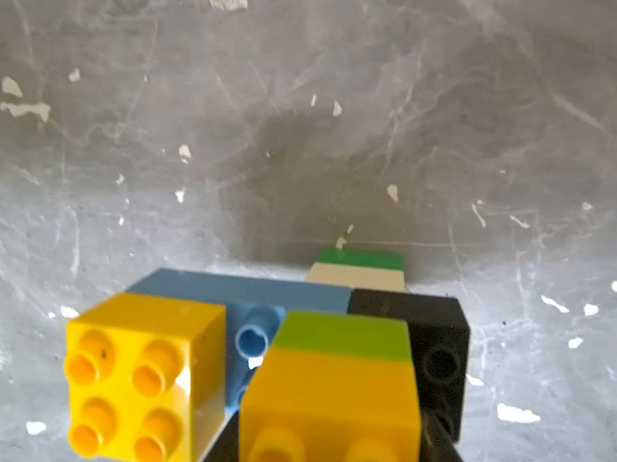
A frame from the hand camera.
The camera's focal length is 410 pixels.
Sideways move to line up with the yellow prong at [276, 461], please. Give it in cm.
Laterally, the yellow prong at [276, 461] lies away from the gripper tips by 0.9 centimetres to the left.
